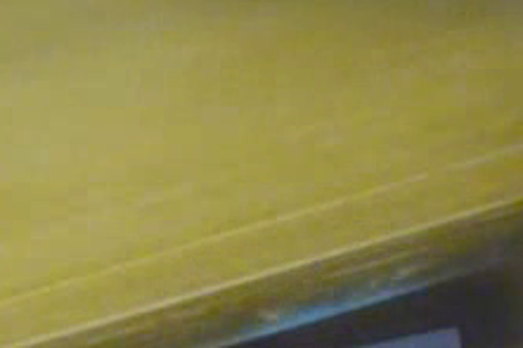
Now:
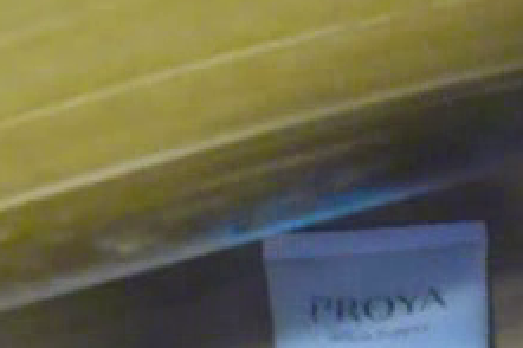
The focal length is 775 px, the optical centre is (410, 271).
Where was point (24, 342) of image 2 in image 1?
out of view
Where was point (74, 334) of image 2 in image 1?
out of view
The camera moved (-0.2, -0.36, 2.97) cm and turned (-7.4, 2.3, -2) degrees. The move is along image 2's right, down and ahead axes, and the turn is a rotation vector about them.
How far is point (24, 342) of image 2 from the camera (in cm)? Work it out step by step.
Match in image 1: out of view, so can't triangulate
Depth ≈ 16.0 cm
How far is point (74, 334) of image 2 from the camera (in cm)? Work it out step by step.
Match in image 1: out of view, so can't triangulate
Depth ≈ 16.1 cm
